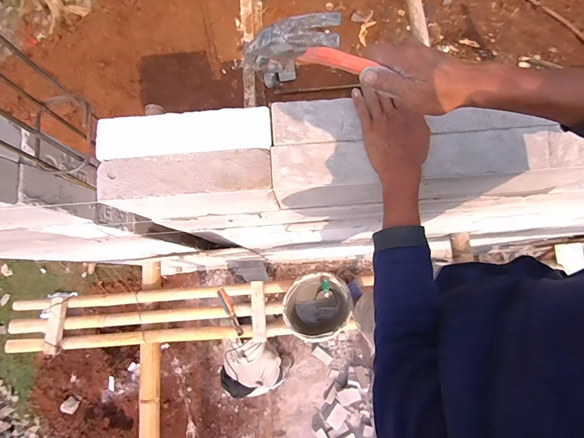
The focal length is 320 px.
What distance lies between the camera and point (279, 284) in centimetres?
149.1

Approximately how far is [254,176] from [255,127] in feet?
0.284

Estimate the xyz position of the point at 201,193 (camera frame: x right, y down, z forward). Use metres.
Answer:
(-0.150, -0.042, 0.533)

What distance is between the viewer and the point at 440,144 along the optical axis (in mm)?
526

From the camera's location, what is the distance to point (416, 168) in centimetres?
49.8

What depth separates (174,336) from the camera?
1.452 meters

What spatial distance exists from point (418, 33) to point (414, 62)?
187.5cm

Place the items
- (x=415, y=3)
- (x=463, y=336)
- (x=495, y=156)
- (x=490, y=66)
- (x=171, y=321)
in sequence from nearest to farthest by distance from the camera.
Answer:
(x=463, y=336)
(x=490, y=66)
(x=495, y=156)
(x=171, y=321)
(x=415, y=3)

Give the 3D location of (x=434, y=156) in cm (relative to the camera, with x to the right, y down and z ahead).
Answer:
(23.3, -10.3, 52.4)

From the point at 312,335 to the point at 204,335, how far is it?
525 millimetres

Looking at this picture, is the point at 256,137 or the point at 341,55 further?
the point at 256,137

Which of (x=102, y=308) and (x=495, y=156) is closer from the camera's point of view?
(x=495, y=156)

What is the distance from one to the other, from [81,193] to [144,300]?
38.67 inches

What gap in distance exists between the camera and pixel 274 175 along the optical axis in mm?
531

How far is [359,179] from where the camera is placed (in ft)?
1.737

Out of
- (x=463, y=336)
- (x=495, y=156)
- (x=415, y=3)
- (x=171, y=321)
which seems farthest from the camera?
(x=415, y=3)

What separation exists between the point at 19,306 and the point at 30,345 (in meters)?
0.196

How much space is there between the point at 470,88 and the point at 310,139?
0.244 metres

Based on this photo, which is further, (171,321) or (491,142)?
(171,321)

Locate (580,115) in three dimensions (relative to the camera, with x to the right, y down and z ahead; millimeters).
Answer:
(321, -115, 355)

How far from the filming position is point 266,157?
1.761ft

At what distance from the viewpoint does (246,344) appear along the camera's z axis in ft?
6.028

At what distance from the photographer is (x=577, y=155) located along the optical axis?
20.41 inches
